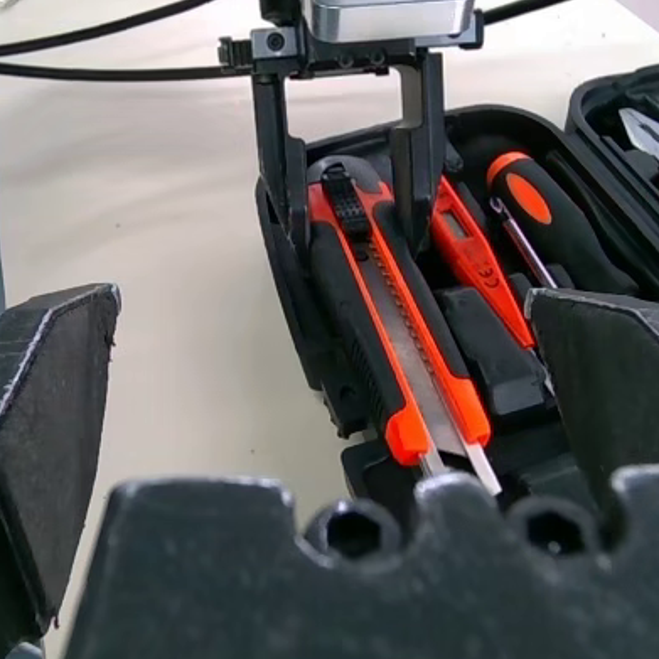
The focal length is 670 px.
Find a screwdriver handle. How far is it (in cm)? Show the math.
Location: (548, 214)
Endpoints: (537, 249), (582, 214)
Size in the image = √((582 - 537)² + (249 - 214)²) = 57 px
True size ≈ 2.3 cm
Distance from the camera = focal length × true size / size in the image = 670 × 2.3 / 57 = 27.0 cm
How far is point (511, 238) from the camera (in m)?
0.264
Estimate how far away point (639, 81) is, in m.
0.315
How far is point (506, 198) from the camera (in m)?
0.276
